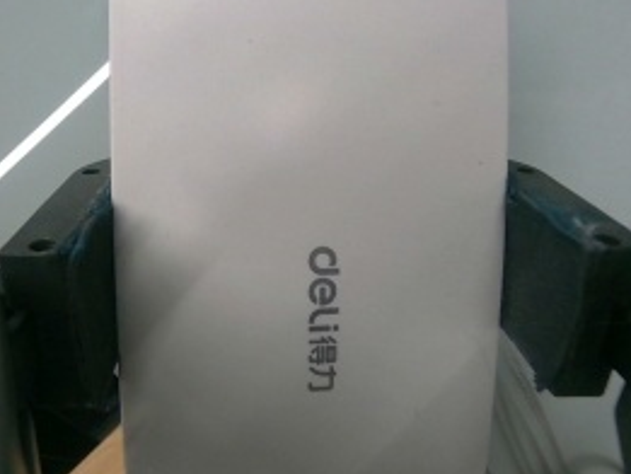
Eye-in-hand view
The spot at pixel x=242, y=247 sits 8 centimeters from the camera.
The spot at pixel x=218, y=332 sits 8 centimeters from the camera.
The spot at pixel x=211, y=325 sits 8 centimeters from the camera.
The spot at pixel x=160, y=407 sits 8 centimeters from the camera.
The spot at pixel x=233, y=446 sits 9 centimeters from the camera.
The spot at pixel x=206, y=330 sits 8 centimeters from the camera.
